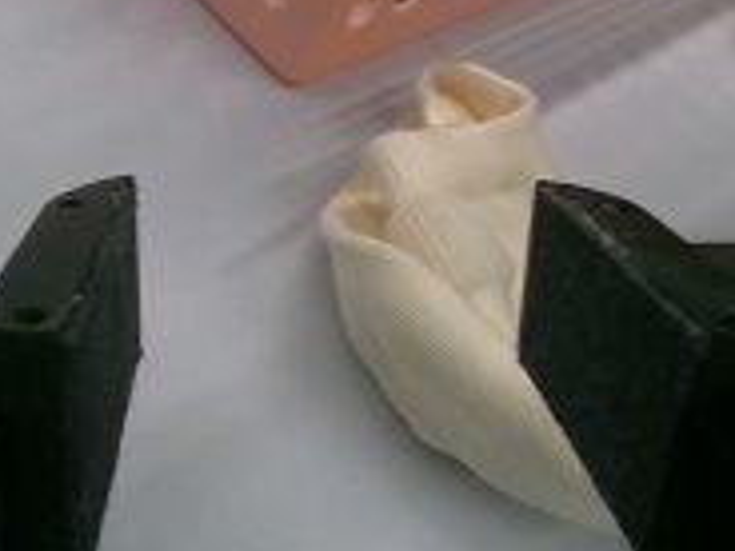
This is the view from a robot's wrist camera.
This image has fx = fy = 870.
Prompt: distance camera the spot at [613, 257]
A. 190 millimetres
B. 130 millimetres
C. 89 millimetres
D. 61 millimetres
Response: C

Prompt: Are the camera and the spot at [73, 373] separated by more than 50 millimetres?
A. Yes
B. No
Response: A

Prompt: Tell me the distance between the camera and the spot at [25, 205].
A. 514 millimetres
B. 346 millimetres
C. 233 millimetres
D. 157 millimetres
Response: D

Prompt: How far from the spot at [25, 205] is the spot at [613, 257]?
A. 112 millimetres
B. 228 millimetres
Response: A

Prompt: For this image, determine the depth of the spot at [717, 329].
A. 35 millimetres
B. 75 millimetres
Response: B

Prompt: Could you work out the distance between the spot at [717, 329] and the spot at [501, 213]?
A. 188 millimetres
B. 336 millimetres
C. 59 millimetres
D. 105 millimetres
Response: D

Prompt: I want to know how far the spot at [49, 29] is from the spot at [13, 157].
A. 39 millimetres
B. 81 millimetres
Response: A

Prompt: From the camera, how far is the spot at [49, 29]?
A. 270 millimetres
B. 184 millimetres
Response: B

